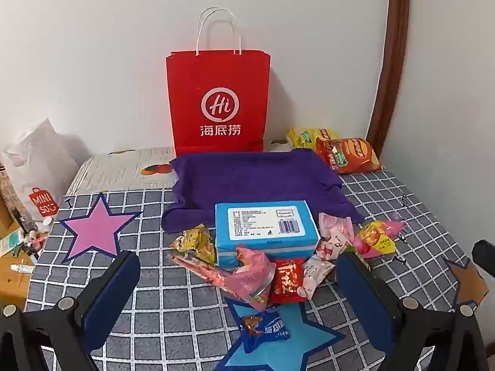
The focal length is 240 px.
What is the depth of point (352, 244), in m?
0.360
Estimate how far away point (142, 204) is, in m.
0.459
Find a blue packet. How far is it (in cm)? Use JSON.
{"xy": [264, 326], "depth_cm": 26.0}
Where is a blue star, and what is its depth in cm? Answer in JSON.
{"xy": [283, 359], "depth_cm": 23.4}
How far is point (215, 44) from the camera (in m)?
0.525
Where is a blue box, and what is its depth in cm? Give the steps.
Position in the image: (281, 230)
Opposite edges: (216, 235), (318, 232)
Apparent size = √((318 - 216)² + (235 - 232)²) = 102 px
Physical size ≈ 15.5 cm
Distance from the camera = focal length × physical size / apparent size = 240 × 15.5 / 102 = 36.5 cm
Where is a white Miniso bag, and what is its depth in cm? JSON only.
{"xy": [41, 169], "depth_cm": 45.2}
